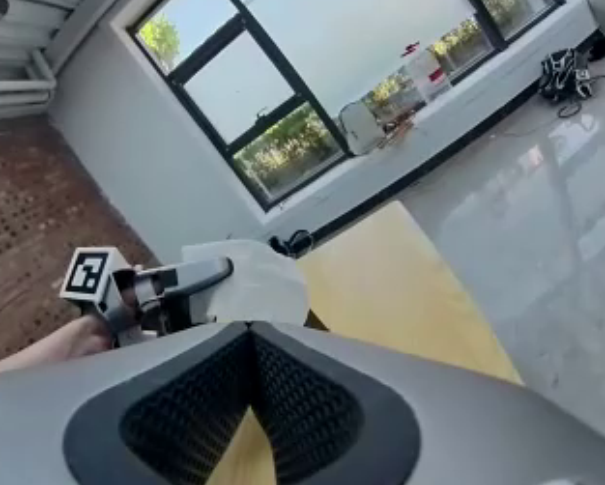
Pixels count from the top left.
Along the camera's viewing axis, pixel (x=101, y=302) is 25.8 centimeters out.
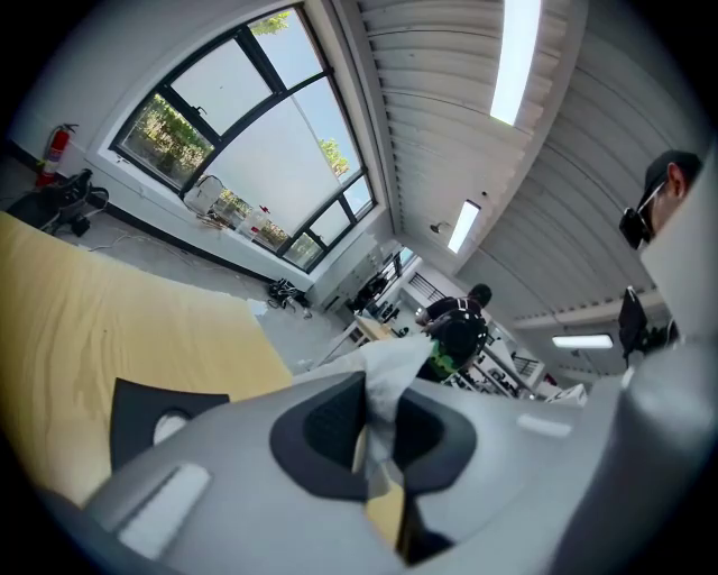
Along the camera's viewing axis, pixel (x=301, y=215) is 241.0 centimeters out.
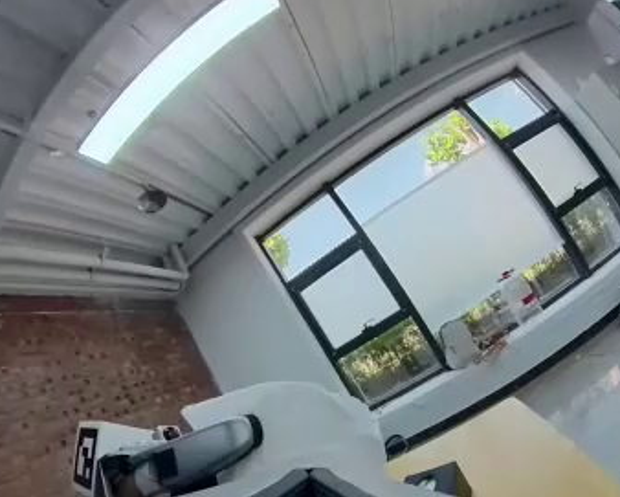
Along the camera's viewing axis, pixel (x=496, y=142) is 240.3 centimeters out.
